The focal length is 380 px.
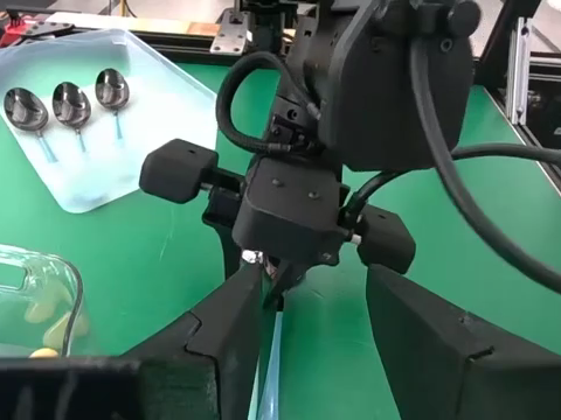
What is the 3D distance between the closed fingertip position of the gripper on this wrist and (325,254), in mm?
83

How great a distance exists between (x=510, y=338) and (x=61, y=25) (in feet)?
2.603

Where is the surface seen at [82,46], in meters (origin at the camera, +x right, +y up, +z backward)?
(-0.274, 0.227, -0.523)

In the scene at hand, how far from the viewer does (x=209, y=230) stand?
1.169 ft

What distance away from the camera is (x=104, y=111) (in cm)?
48.4

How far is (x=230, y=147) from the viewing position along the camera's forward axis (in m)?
0.453

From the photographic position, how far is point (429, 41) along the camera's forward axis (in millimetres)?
139

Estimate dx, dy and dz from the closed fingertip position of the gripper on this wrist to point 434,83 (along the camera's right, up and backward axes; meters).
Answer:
(0.048, 0.068, -0.034)

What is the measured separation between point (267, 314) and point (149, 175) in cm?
13.6

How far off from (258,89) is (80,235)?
330mm

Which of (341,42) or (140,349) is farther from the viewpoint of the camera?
(341,42)

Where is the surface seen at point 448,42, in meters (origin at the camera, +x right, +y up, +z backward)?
(0.062, 0.062, -0.140)

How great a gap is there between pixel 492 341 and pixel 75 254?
33.9 cm

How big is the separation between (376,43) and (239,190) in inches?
5.44

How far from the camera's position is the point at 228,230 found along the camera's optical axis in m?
0.253

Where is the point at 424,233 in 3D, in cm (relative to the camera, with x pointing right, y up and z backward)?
(13.9, -2.3, -36.5)

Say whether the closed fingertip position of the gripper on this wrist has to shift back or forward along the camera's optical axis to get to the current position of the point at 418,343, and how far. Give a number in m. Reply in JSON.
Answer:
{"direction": "back", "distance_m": 0.035}

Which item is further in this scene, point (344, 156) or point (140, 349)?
point (344, 156)

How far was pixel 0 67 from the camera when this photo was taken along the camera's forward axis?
469 millimetres

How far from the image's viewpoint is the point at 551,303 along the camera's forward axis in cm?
31.6

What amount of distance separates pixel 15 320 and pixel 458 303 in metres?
0.345

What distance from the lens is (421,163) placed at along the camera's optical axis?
0.508ft

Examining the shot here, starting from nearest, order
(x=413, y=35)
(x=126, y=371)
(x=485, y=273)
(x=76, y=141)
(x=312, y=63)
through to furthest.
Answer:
(x=126, y=371), (x=413, y=35), (x=312, y=63), (x=485, y=273), (x=76, y=141)

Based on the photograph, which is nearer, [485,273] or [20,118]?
[485,273]

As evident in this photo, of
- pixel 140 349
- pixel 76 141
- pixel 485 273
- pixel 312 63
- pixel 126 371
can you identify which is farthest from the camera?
pixel 76 141

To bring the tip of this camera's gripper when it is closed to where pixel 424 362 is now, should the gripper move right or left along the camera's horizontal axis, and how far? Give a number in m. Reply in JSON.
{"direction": "right", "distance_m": 0.017}

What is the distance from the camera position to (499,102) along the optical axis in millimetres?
568
